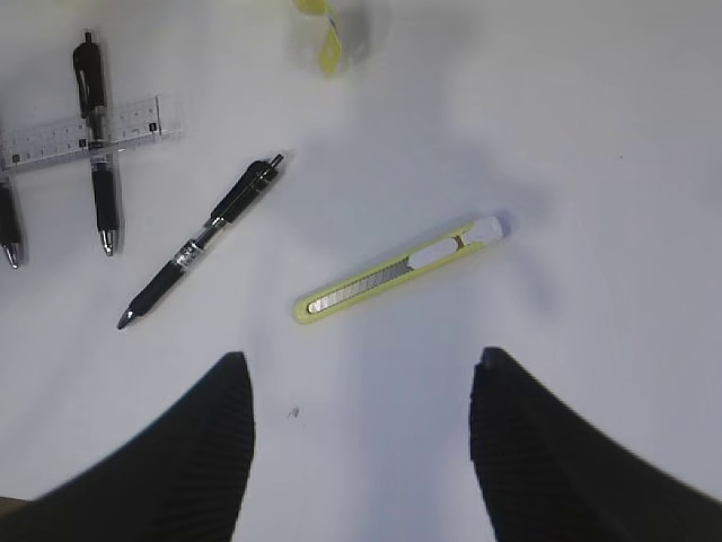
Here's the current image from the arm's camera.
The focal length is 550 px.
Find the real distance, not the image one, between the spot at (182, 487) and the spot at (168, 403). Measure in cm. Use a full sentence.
Measured point to point, the spot at (182, 487) and the spot at (168, 403) are 28.8 centimeters apart.
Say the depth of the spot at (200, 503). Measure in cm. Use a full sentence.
The spot at (200, 503) lies at roughly 8.5 centimeters from the camera.
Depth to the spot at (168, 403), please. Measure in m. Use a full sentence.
In this image, the depth of the spot at (168, 403) is roughly 0.342 meters.
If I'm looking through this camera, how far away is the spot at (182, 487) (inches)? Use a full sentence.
The spot at (182, 487) is at a depth of 3.0 inches.
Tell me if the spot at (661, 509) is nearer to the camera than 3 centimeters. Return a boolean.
false
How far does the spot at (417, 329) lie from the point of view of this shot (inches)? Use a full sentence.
In camera coordinates, the spot at (417, 329) has a depth of 12.2 inches.
